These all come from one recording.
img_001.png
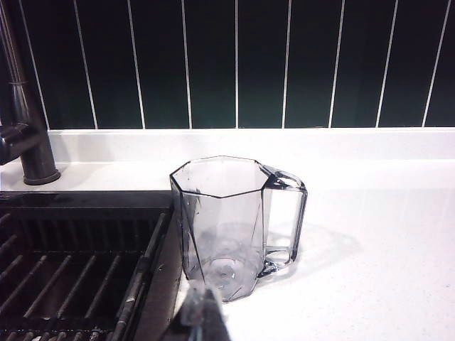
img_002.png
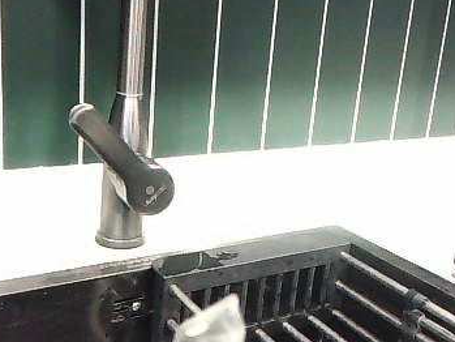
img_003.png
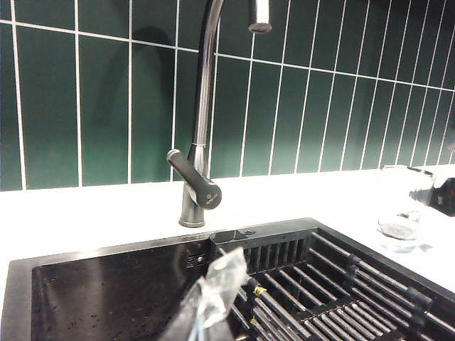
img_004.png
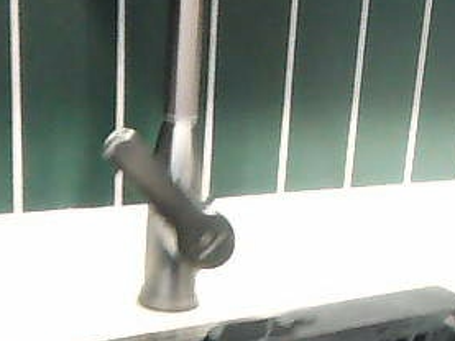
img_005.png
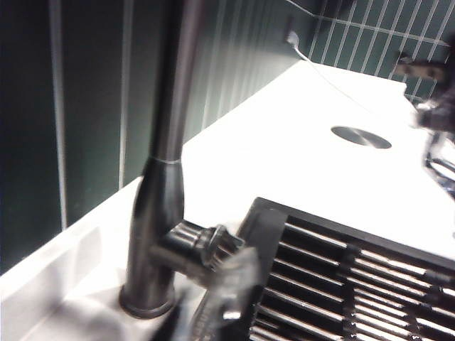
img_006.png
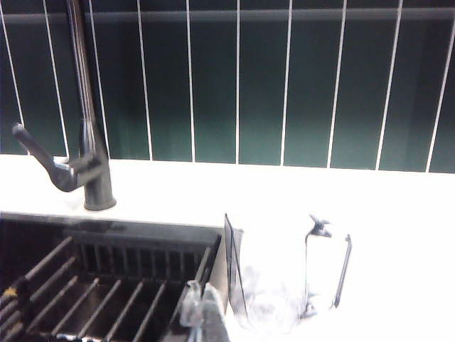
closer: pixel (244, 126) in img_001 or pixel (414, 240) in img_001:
pixel (414, 240) in img_001
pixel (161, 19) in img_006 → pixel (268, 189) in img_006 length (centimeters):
32
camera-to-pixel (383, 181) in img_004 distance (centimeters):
74
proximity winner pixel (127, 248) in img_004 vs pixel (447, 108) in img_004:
pixel (127, 248) in img_004
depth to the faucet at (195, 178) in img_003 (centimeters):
47
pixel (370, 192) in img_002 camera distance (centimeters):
79
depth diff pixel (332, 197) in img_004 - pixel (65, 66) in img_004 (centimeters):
14
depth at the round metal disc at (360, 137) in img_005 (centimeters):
89
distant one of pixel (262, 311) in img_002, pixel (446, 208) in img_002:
pixel (446, 208) in img_002
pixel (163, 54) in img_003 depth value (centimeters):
54
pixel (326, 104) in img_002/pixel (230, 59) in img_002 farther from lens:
pixel (326, 104) in img_002
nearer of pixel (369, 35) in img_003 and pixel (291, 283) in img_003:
pixel (291, 283) in img_003
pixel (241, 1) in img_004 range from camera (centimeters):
62
